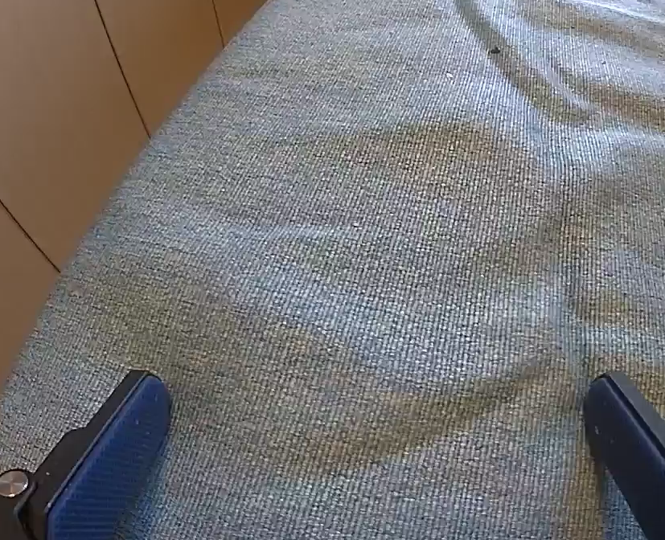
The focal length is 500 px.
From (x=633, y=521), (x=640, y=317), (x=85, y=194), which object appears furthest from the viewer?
(x=85, y=194)

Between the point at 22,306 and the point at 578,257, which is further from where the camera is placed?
the point at 22,306

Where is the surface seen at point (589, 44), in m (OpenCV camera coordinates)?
(0.118, -0.104, 0.189)

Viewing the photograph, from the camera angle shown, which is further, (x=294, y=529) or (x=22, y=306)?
(x=22, y=306)

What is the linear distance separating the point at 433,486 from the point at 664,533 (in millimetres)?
53

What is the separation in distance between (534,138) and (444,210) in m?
0.048

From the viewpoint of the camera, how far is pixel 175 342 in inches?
5.00

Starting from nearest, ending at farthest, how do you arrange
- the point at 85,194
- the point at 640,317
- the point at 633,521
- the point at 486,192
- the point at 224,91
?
the point at 633,521
the point at 640,317
the point at 486,192
the point at 224,91
the point at 85,194

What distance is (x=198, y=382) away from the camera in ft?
0.396

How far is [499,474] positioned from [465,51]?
0.538ft

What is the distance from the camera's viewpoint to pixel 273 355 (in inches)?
4.87

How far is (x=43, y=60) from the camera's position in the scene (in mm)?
700

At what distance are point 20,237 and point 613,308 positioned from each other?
2.989 ft

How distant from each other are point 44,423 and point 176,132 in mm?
110

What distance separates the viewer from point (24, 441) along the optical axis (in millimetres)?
113

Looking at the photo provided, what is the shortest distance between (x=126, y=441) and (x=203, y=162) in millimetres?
100

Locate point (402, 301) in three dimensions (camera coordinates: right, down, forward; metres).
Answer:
(0.018, 0.008, 0.129)

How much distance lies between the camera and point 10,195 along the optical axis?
2.362 ft

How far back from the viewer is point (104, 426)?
0.294 feet

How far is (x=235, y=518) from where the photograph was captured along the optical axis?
102 millimetres

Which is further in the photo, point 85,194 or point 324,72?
point 85,194

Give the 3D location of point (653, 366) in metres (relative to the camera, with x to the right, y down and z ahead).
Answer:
(0.085, 0.028, 0.111)

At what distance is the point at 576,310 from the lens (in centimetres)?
12.3
